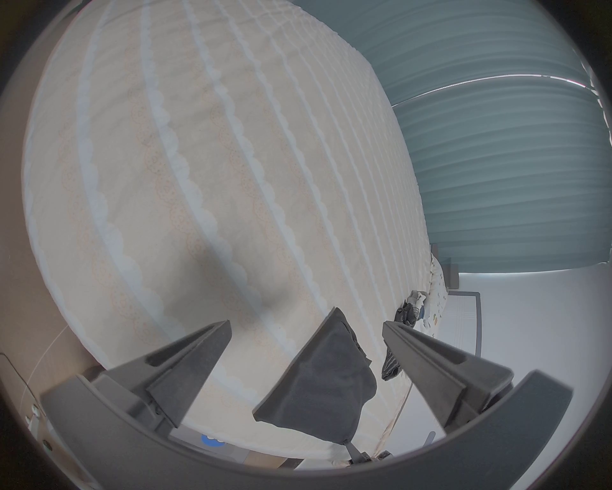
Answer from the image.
Straight-line distance, the surface at <420, 178> to the surface at <376, 361>: 1465 millimetres.
Between the surface at <376, 361> and the surface at <432, 208>, the one closer to the camera is the surface at <376, 361>.
The scene depth at the surface at <397, 312> is 484 millimetres.
